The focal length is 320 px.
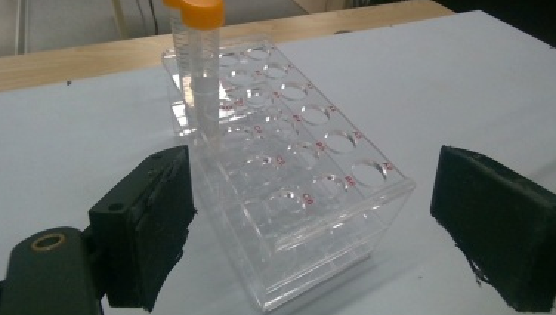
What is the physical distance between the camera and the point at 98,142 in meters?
0.248

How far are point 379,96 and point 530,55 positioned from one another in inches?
10.53

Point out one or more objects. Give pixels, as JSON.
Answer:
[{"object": "clear plastic rack", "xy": [299, 175]}]

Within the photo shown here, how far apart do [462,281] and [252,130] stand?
0.160m

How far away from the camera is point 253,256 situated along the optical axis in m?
0.143

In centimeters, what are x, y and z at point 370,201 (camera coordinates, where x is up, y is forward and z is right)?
(-2.0, 14.6, 4.2)

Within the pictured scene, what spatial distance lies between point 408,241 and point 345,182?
94mm

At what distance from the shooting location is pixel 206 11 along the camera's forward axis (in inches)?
5.97

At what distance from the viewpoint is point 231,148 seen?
16.0 cm

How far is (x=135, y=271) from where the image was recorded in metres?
0.067

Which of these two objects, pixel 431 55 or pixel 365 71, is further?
pixel 431 55

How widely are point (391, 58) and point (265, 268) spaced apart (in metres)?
0.329

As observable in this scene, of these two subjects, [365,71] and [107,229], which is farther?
[365,71]

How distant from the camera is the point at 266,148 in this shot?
0.163 metres

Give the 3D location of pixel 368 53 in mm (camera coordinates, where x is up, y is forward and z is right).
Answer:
(125, 386, 110)

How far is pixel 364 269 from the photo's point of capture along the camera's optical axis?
197mm

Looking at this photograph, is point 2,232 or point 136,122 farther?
point 136,122

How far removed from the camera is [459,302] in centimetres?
18.8
